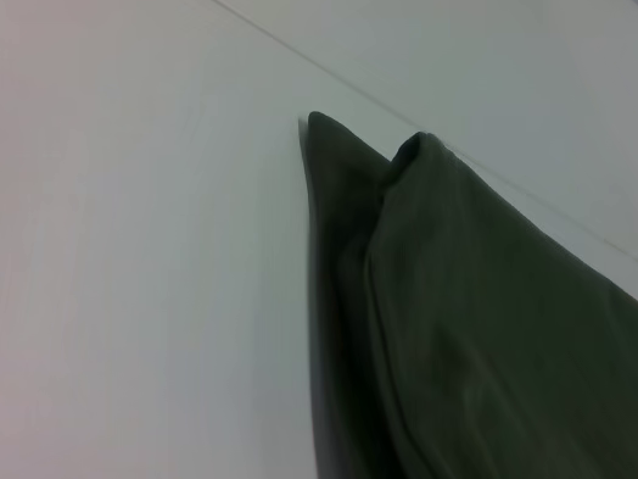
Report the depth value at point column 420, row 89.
414 mm.
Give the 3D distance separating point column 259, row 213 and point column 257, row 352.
59 mm.
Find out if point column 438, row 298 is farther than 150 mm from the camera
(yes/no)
Yes.
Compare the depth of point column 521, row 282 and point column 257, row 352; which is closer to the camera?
Point column 257, row 352.
